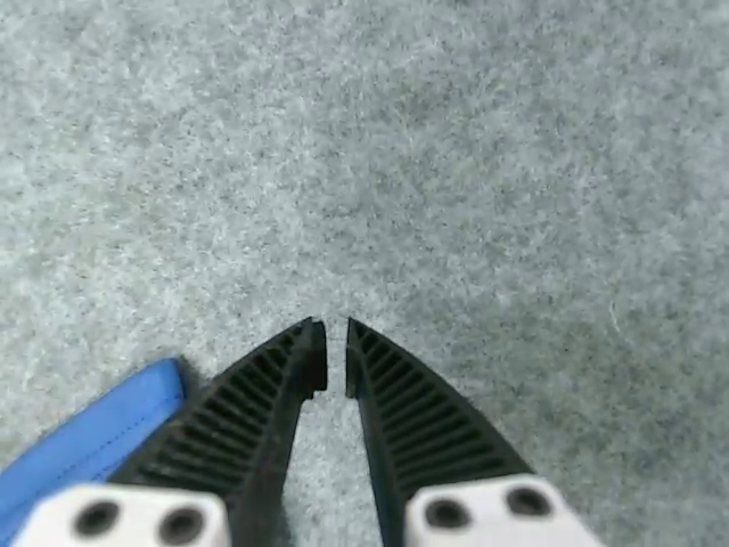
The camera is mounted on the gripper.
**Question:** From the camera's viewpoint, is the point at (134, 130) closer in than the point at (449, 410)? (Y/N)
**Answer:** N

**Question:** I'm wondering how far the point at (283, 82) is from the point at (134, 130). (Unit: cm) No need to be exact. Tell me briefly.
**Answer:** Close to 4 cm.

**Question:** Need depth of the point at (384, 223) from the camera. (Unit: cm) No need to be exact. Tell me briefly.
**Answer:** 14 cm.

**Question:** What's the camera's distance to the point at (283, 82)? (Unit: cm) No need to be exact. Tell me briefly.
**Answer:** 14 cm or so.

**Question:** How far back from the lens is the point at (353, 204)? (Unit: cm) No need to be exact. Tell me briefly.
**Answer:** About 14 cm.

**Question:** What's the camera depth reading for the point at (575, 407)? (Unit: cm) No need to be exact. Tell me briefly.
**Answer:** It's 14 cm away.

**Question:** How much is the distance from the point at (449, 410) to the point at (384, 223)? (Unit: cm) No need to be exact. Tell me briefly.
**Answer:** Looks like 6 cm.

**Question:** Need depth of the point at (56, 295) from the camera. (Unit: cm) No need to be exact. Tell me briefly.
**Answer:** I'd say 15 cm.

